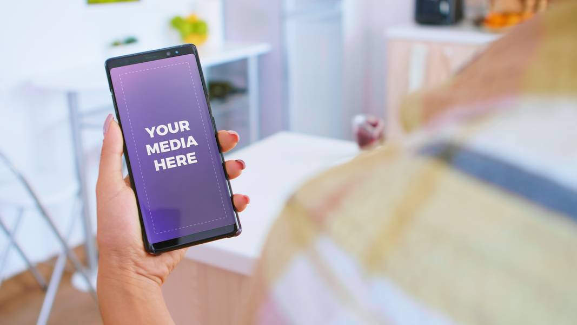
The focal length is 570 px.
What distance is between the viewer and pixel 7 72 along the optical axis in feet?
7.88

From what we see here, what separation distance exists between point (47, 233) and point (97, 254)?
260mm

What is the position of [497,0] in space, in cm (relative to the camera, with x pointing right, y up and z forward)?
(116, 90, 319)

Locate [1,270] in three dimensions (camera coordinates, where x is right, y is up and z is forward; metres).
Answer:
(-1.11, -0.42, 2.22)

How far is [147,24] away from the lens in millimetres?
3084

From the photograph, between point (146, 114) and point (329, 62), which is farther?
point (329, 62)

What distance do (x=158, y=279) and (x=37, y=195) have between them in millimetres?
1452

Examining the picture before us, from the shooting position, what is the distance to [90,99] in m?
2.80

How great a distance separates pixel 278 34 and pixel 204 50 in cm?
48

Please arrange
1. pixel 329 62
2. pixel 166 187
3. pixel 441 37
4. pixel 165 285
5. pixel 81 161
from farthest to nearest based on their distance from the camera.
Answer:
pixel 329 62 → pixel 441 37 → pixel 81 161 → pixel 165 285 → pixel 166 187

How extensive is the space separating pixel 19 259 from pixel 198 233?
2102mm

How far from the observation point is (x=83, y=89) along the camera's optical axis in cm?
231

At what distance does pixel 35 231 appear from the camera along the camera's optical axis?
2627 millimetres

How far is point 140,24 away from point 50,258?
1.27 meters

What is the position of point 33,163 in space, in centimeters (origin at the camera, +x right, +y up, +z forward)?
(-114, -1, 256)

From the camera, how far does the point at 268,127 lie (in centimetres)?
364

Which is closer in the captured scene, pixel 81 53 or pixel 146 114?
pixel 146 114

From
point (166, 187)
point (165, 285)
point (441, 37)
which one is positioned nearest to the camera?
point (166, 187)

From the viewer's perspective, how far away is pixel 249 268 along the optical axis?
1026 millimetres

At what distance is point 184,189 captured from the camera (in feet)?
2.51

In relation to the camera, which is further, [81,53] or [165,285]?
[81,53]

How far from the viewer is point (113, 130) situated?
75 centimetres

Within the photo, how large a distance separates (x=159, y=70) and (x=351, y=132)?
3.10 m
